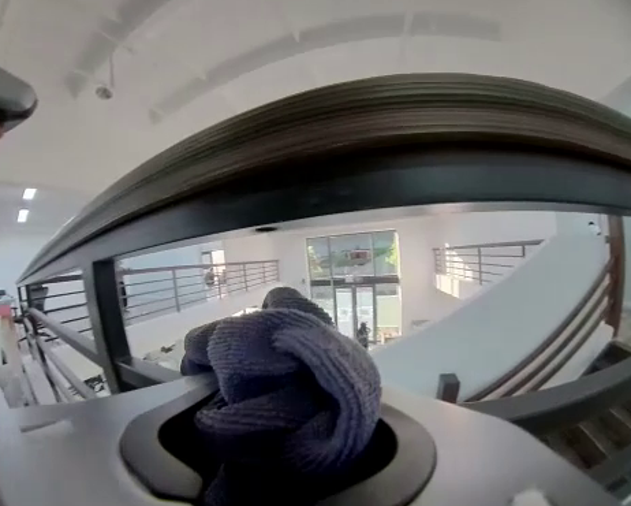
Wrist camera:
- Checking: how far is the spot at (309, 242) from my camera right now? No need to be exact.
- I'd say 6111 millimetres.
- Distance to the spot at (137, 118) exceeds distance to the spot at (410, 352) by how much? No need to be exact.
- Depth difference is 767 millimetres.
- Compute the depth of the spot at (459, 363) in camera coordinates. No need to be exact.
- Depth: 1091 millimetres.
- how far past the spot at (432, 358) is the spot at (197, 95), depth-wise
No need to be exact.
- Just about 834 millimetres.
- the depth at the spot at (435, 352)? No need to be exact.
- I'd estimate 1133 millimetres.
